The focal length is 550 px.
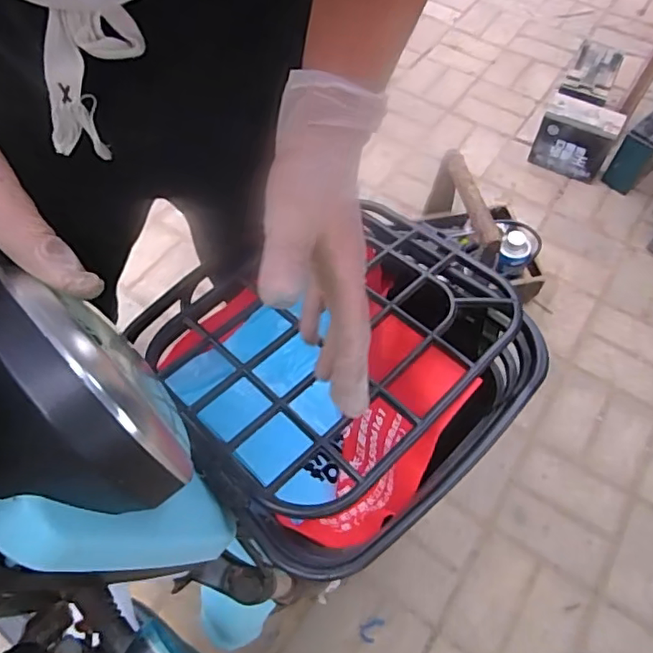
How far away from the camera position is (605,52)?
55.64 inches

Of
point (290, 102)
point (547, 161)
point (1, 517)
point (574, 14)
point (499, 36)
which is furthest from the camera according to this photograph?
point (574, 14)

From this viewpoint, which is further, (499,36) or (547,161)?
(499,36)

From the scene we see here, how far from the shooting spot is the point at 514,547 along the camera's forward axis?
943 millimetres

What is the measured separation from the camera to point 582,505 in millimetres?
1012

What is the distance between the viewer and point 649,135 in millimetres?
1297

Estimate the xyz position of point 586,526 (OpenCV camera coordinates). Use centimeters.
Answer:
(46.5, 35.7, 99.0)

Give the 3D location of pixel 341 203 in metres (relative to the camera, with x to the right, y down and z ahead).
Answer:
(0.008, -0.068, 0.305)

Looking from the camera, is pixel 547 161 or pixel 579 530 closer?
pixel 579 530

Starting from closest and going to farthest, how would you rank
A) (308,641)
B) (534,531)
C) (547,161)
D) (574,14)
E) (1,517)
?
(1,517)
(308,641)
(534,531)
(547,161)
(574,14)

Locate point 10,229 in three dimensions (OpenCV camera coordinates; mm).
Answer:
(-150, -46, 263)

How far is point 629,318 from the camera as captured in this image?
121.3 cm

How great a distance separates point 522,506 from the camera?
3.202 ft

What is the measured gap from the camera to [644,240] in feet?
4.263

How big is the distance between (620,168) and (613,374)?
21.78 inches

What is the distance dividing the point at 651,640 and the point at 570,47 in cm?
165.6

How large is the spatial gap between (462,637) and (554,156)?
1121mm

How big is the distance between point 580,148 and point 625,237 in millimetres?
242

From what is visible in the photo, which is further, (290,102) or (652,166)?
(652,166)

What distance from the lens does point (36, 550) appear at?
25.0cm

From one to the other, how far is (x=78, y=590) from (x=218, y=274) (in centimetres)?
34.8

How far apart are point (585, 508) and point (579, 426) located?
0.147 meters

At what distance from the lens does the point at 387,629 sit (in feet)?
2.924
